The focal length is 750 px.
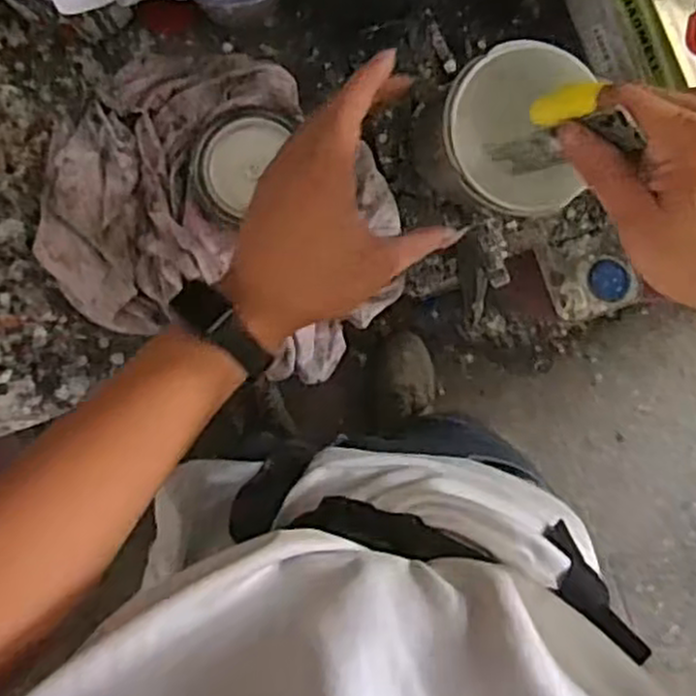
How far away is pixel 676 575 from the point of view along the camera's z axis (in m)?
1.480

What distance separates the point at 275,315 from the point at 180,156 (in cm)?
27.8

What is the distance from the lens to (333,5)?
674 millimetres

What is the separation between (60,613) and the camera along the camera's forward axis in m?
0.397

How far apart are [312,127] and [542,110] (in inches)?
5.15

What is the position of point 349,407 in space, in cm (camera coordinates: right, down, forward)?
(0.6, 9.8, 138.8)

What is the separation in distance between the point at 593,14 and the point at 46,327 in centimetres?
55.9

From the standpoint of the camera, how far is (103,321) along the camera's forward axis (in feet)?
2.147

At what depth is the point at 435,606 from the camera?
36.2cm

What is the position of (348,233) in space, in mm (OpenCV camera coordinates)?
(1, -66, 417)

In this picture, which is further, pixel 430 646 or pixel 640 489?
pixel 640 489

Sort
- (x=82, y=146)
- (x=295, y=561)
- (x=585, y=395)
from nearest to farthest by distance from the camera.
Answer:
1. (x=295, y=561)
2. (x=82, y=146)
3. (x=585, y=395)

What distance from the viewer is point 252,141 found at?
0.611 metres

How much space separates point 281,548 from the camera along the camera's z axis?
389mm

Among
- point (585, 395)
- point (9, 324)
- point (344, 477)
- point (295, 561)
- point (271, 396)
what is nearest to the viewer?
point (295, 561)

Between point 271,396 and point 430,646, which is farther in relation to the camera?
point 271,396

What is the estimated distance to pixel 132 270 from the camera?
635 mm

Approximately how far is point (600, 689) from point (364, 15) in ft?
1.905

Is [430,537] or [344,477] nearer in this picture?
[430,537]

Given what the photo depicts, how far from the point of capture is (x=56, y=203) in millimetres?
609

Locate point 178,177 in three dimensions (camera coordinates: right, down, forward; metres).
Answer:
(-0.142, -0.146, 0.631)

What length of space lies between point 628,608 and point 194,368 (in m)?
1.258

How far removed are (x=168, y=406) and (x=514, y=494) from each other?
0.269m
